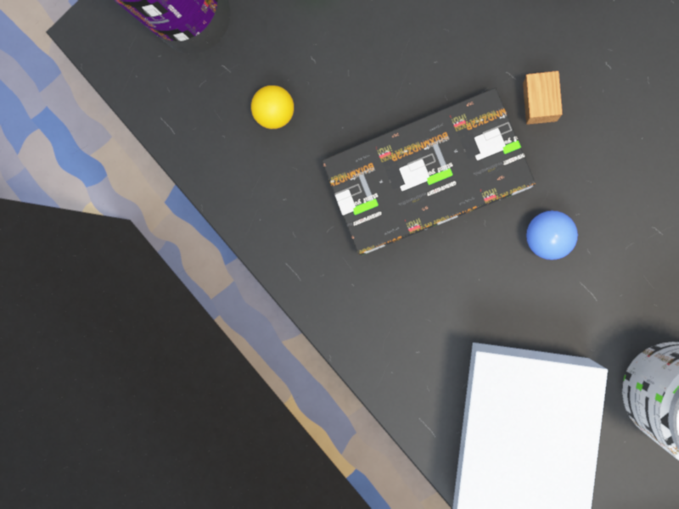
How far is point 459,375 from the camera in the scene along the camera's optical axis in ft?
2.162

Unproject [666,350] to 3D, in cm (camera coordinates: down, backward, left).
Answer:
(8.0, -59.1, -27.1)

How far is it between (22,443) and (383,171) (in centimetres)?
39.8

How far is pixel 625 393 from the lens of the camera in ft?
2.033

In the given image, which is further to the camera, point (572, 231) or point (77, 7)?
point (77, 7)

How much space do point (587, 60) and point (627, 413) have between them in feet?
1.050

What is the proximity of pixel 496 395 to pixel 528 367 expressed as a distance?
0.035 meters

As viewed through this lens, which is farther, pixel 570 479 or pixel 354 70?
pixel 354 70

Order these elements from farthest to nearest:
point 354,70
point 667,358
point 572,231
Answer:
point 354,70 → point 572,231 → point 667,358

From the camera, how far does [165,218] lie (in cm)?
133.5

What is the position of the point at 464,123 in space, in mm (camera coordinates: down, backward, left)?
(-117, -636, -112)

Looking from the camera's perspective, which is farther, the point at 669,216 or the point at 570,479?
the point at 669,216

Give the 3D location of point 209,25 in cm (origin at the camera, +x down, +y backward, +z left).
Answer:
(-21.3, -66.2, 12.1)

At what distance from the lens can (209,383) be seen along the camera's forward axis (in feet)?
3.519

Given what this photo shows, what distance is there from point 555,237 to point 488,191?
0.071 m

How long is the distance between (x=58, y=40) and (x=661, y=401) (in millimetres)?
646

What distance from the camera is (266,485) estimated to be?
3.195ft

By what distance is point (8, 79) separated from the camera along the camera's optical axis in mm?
1388

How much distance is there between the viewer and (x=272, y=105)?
65.0 centimetres

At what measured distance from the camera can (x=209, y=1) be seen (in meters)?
0.640

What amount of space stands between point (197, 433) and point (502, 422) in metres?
0.472

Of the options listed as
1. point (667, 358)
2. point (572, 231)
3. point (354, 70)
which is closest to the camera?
point (667, 358)

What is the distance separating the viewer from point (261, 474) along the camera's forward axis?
3.244 feet
